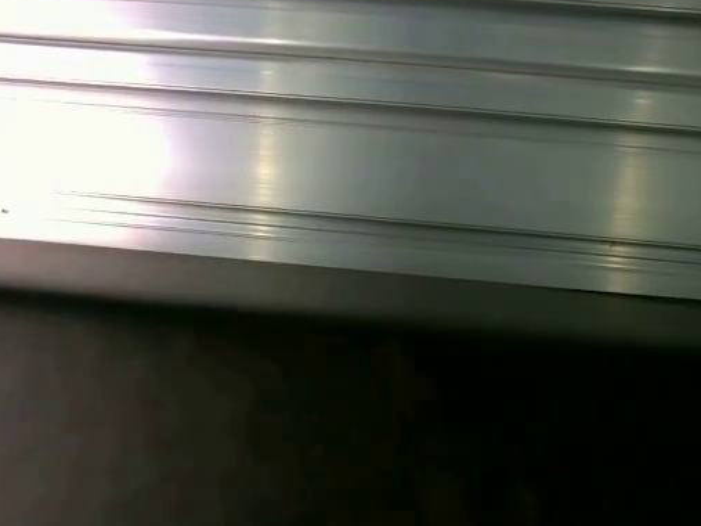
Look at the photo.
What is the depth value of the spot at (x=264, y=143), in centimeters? 18.8cm
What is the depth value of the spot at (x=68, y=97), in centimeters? 19.5cm
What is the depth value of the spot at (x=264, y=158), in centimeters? 18.8cm
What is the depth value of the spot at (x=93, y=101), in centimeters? 19.4cm
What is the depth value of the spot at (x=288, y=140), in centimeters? 18.7cm
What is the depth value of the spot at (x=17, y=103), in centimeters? 19.7cm
